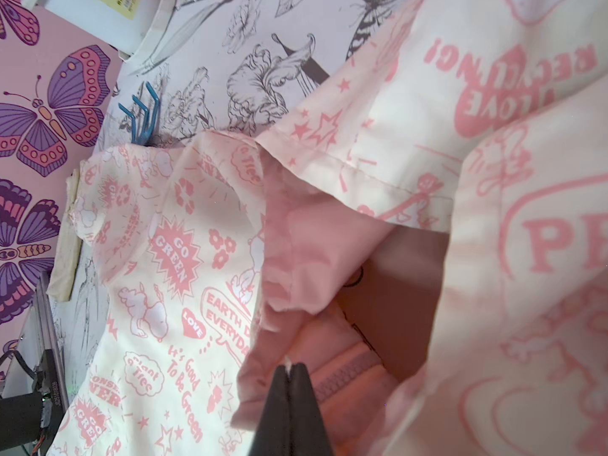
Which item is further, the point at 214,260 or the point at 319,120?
the point at 214,260

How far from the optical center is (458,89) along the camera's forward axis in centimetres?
10.2

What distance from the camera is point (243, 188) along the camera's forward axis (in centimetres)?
21.1

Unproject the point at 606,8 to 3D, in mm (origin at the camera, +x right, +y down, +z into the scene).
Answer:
(87, -59, 85)

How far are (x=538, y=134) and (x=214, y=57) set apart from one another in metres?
0.33

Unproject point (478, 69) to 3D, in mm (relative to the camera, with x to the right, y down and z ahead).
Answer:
(58, -50, 98)

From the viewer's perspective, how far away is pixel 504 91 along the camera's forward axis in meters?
0.10

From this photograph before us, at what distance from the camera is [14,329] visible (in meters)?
0.63

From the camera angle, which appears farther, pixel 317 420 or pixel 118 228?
pixel 118 228

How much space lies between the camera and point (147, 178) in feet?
1.01

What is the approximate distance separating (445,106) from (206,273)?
0.672 feet

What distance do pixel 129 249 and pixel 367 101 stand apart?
0.28 m

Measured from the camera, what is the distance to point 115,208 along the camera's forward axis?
1.165 feet

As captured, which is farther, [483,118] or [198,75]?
[198,75]

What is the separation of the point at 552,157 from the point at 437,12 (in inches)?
2.42

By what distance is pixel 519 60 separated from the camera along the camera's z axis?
0.09m

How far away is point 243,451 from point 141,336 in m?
0.14

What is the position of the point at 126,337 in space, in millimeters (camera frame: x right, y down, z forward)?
(-171, 98, 267)

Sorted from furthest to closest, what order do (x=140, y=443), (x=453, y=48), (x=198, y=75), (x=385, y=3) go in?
(x=198, y=75)
(x=140, y=443)
(x=385, y=3)
(x=453, y=48)

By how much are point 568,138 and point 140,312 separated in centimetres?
30.5

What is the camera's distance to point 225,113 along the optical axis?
285 millimetres

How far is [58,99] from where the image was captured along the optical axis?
1.719 ft

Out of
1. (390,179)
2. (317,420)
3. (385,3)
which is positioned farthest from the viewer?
(385,3)
